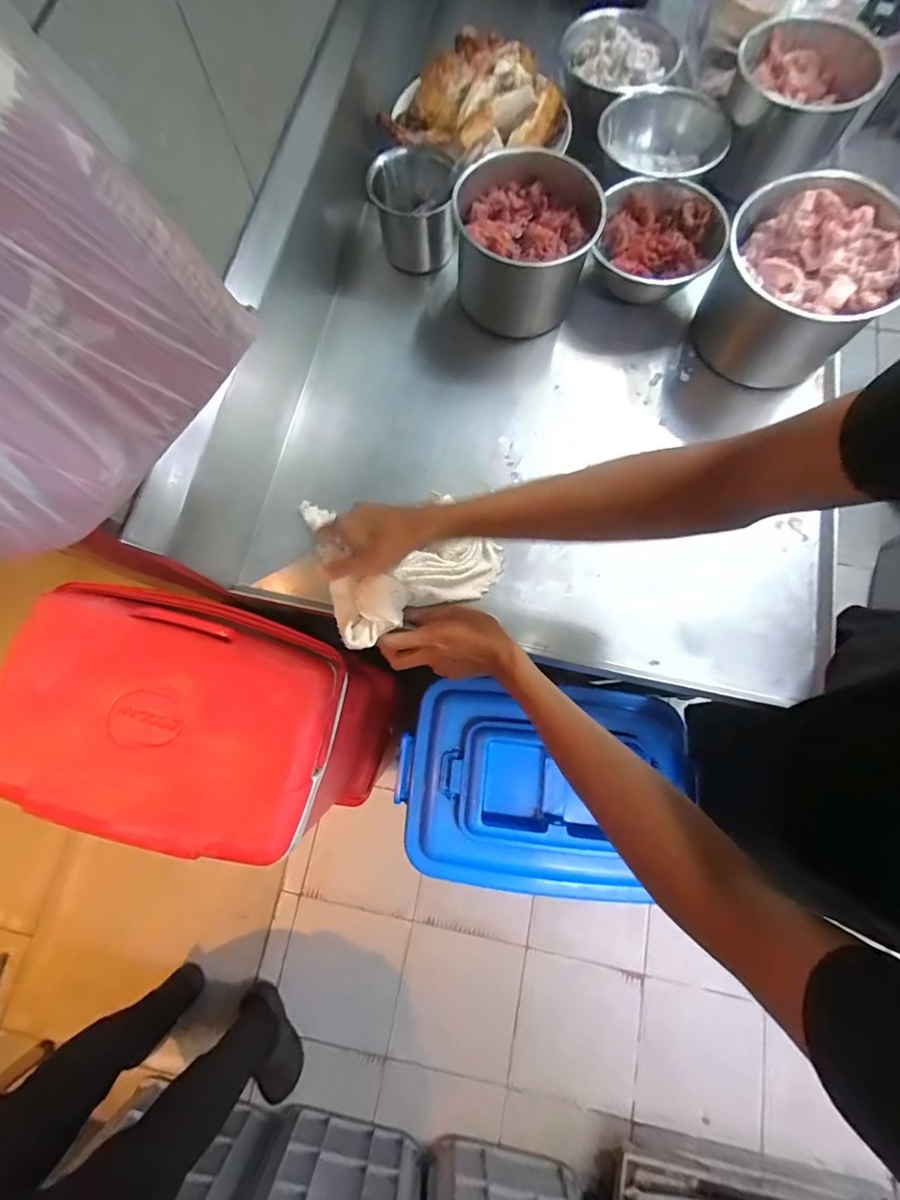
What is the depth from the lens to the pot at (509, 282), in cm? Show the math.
Edge pixels: (525, 148), (525, 340)
Physical span across the line of sight ~ 24.4 cm
Span in pixels = 340 - 148 = 192 px
Focal length ~ 460 px
Depth = focal length * physical span / span in pixels = 460 * 24.4 / 192 = 58.5 cm
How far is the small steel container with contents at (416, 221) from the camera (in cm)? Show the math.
Edge pixels: (410, 146), (410, 274)
Physical span across the line of sight ~ 17.3 cm
Span in pixels = 274 - 146 = 128 px
Depth = focal length * physical span / span in pixels = 460 * 17.3 / 128 = 62.2 cm
